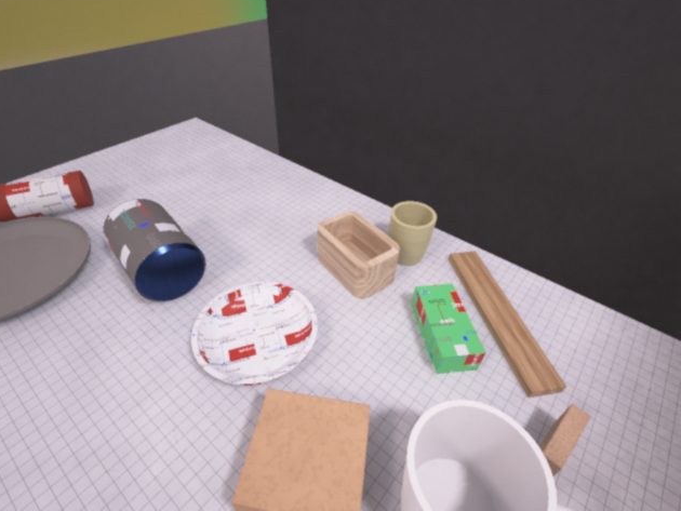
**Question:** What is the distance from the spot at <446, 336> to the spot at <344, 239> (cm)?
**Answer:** 18

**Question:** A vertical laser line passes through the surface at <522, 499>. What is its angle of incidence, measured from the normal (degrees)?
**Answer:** 85

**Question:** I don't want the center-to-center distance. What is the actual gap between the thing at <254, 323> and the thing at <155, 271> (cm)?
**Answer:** 4

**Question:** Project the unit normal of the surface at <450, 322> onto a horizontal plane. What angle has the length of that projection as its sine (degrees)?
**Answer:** 0

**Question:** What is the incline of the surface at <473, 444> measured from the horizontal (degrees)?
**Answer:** 85

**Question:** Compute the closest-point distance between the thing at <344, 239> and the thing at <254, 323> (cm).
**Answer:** 5

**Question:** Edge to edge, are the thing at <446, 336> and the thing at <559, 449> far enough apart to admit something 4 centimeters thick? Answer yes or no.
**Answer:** yes

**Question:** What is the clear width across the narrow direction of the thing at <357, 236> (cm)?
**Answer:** 4

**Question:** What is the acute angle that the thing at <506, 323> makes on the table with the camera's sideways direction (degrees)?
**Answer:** 79

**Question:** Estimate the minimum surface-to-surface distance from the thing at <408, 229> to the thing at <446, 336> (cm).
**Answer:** 6

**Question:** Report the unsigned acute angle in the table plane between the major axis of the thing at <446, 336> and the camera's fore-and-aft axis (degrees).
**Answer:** 9

